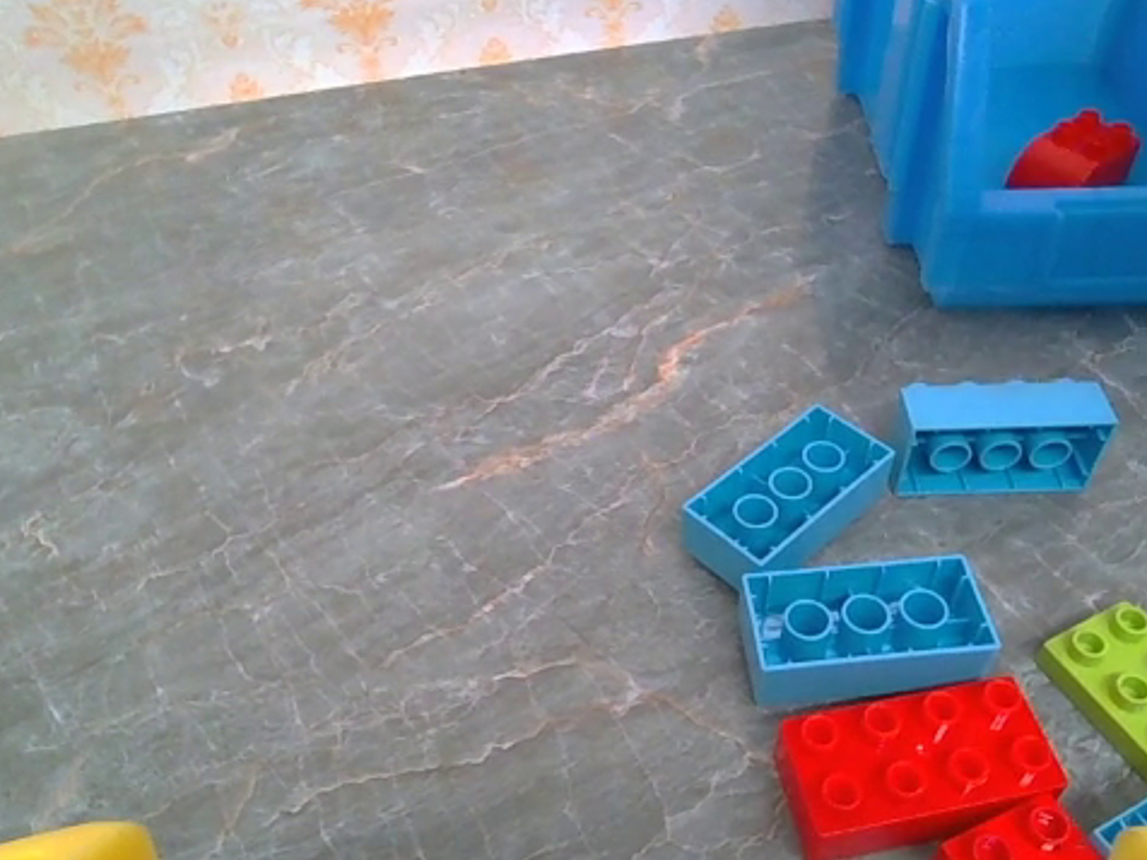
* **the small red studded plastic brick at (x=887, y=772) width (real):** 34 mm
* **the blue brick at (x=786, y=499) width:** 35 mm
* **the blue brick at (x=786, y=499) longest visible dimension:** 68 mm
* **the small red studded plastic brick at (x=887, y=772) or the blue bin at (x=974, y=42) farther away:** The blue bin
* **the small red studded plastic brick at (x=887, y=772) long side:** 65 mm
